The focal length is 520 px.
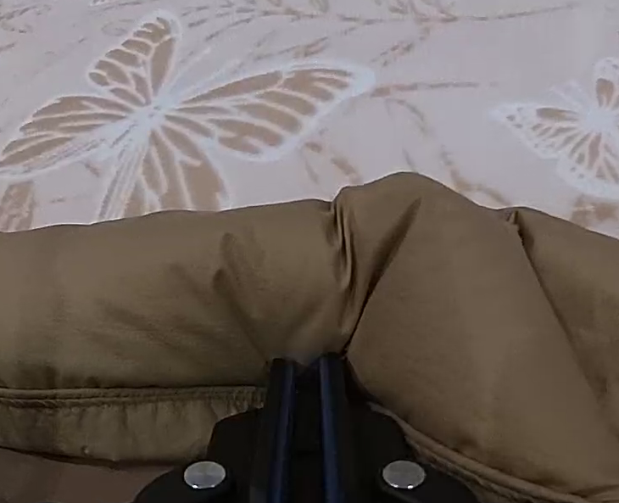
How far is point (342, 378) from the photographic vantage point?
0.337 feet

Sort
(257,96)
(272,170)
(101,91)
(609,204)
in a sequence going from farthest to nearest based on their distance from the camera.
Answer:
(101,91) → (257,96) → (272,170) → (609,204)

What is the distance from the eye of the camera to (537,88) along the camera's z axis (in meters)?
0.17

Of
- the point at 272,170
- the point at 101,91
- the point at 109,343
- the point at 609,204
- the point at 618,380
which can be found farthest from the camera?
the point at 101,91

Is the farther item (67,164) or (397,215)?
(67,164)

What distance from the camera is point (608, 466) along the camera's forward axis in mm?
77

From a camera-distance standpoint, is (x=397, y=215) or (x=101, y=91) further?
(x=101, y=91)

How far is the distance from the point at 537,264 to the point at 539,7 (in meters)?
0.17

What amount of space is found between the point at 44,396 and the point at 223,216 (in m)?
0.06

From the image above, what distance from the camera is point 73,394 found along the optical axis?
114 millimetres

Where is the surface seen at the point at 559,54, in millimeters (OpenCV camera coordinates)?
(101, -79, 182)

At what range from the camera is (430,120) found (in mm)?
167

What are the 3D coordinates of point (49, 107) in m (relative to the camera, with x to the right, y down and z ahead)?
(-0.119, -0.065, 0.211)

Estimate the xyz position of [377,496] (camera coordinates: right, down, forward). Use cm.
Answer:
(1.0, 3.7, 7.2)

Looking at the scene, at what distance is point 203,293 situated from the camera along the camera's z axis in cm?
11.2

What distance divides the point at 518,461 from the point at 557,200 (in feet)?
0.28

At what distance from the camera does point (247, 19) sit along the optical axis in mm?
228

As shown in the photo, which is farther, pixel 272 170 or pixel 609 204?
pixel 272 170

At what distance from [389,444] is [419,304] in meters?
0.03

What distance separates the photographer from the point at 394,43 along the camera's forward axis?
199 mm

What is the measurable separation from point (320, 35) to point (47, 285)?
0.501 feet

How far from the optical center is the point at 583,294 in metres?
0.10

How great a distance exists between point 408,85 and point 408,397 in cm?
12.2
